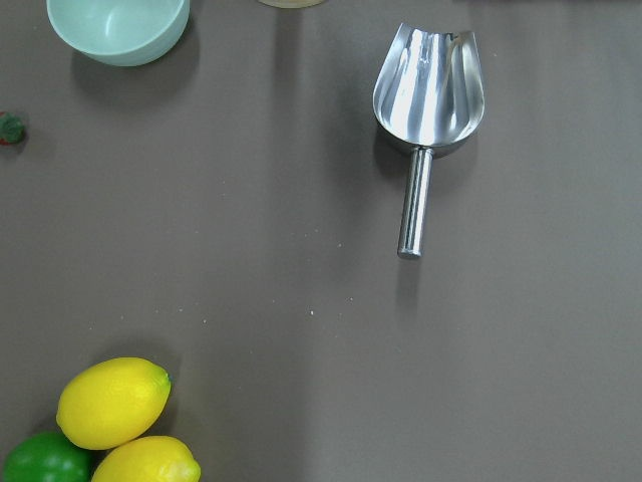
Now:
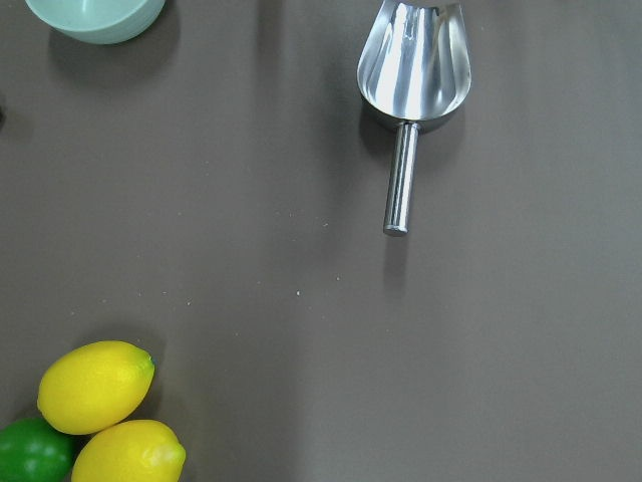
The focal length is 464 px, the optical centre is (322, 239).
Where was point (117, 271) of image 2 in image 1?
[135, 288]
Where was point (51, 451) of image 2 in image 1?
[69, 465]
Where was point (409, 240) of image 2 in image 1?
[422, 261]
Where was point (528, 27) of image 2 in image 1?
[540, 54]
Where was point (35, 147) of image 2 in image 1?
[57, 165]
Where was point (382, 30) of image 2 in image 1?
[398, 55]
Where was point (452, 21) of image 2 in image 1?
[466, 47]
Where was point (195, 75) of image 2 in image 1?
[213, 97]
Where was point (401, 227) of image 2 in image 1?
[415, 251]
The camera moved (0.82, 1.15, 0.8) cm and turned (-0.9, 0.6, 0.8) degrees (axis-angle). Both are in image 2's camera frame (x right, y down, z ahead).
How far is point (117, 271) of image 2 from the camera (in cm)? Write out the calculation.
Same point in image 1: (135, 288)
Lens distortion: small
With the camera's turn undone = (135, 288) rotated by (0.9, -0.6, -0.8) degrees = (130, 283)
Parallax in x = 130 - 117 = 13 px
Pixels from centre = 130 - 322 = -192 px
Depth = (focal length * move right - pixels from centre * move ahead) / parallax = (464 * 0.82 - (-192) * 0.8) / 13 = (380.48 - (-153.6)) / 13 = 534.08 / 13 = 41.1 cm
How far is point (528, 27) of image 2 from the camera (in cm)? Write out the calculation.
Same point in image 1: (540, 54)
Lens distortion: small
With the camera's turn undone = (540, 54) rotated by (0.9, -0.6, -0.8) degrees = (533, 43)
Parallax in y = 43 - 27 = 16 px
Pixels from centre = 43 - 239 = -196 px
Depth = (focal length * move down - pixels from centre * move ahead) / parallax = (464 * 1.15 - (-196) * 0.8) / 16 = (533.6 - (-156.8)) / 16 = 690.4 / 16 = 43.1 cm
